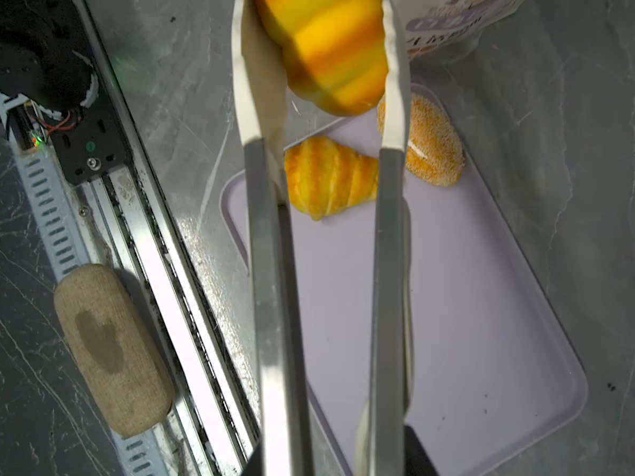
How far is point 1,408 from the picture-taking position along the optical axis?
385 millimetres

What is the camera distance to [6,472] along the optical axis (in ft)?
1.242

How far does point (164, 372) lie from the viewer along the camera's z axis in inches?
14.44

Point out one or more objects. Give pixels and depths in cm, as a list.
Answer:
- croissant (326, 31): 11.3 cm
- speckled bun (432, 148): 35.1 cm

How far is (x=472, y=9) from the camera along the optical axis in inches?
11.48

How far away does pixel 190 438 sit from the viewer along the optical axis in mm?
381

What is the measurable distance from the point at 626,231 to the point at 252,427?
46.3 centimetres

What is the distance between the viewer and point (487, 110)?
0.404 metres

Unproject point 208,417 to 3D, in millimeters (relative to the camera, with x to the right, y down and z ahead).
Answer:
(-113, 177, 382)

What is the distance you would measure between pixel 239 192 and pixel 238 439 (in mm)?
249

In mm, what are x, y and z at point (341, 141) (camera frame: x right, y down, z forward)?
(29, -102, 403)

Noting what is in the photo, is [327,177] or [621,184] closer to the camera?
[327,177]

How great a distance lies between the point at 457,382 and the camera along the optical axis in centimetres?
37.6

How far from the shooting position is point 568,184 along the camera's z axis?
39.3cm

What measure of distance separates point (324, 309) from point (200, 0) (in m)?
0.366

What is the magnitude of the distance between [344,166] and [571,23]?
326 mm

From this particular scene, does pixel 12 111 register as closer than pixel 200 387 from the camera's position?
No

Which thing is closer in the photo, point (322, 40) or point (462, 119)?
point (322, 40)
